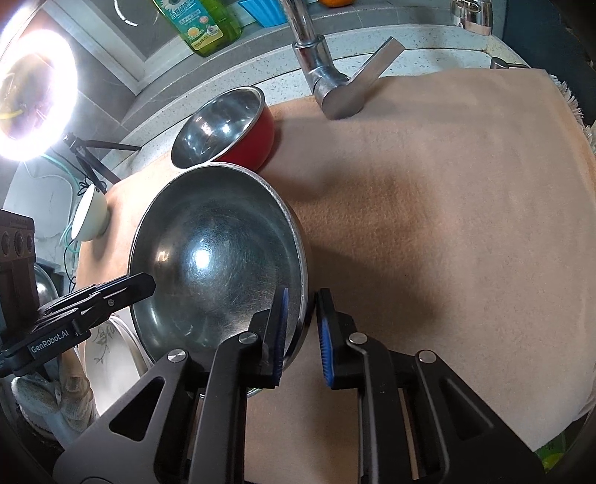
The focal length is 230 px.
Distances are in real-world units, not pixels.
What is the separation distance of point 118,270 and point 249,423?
0.871 ft

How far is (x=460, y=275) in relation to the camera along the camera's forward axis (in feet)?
0.42

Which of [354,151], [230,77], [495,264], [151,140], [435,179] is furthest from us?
[151,140]

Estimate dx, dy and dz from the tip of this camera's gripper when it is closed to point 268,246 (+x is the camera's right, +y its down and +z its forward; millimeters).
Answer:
(-20, -32, 8)

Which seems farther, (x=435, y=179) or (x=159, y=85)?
(x=159, y=85)

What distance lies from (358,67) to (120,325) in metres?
0.43

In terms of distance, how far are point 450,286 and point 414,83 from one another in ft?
0.67

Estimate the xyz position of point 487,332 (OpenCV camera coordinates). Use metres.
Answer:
(0.129, 0.065, 0.109)

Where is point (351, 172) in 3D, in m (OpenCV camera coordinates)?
(0.041, -0.052, 0.176)

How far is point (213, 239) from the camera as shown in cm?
15.0

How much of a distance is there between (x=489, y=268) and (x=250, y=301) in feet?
0.55

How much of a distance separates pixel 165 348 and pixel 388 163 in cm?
22.1

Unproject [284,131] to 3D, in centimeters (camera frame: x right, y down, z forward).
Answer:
(-1.5, -10.6, 21.2)

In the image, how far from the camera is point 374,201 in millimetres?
163

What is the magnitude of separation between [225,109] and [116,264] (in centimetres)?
26.4

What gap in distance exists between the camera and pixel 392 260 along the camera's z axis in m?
0.15

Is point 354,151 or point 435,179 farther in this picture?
point 354,151

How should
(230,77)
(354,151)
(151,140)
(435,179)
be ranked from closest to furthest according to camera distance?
(435,179) < (354,151) < (230,77) < (151,140)

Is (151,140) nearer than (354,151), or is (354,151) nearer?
(354,151)

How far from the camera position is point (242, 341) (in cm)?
7.4

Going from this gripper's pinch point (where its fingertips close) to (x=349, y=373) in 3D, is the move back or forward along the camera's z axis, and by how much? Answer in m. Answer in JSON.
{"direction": "back", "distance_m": 0.066}

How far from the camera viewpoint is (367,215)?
162mm

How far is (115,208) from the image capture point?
0.31 meters

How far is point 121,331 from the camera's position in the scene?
16.0 cm

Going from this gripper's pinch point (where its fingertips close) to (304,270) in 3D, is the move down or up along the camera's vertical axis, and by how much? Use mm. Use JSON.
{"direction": "up", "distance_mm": 23}

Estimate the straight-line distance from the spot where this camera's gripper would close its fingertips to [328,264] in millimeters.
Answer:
42

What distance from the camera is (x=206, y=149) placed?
207 millimetres
